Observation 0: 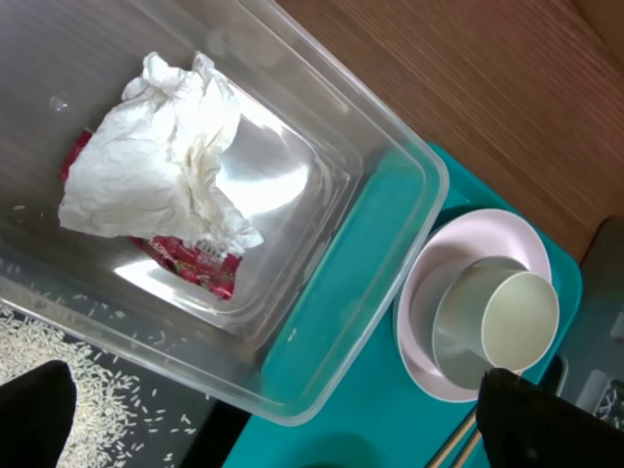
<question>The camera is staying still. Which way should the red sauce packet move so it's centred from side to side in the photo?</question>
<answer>right</answer>
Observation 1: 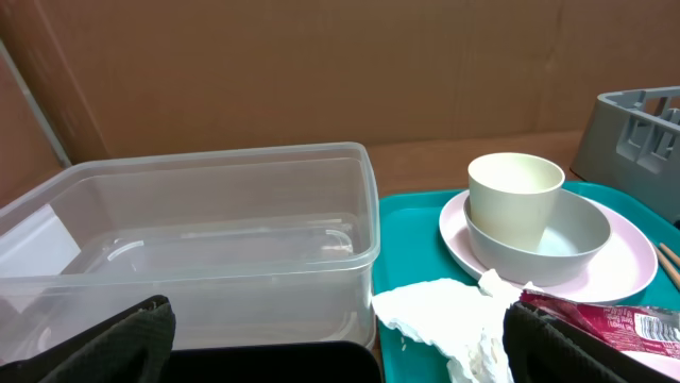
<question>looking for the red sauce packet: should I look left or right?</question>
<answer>right</answer>
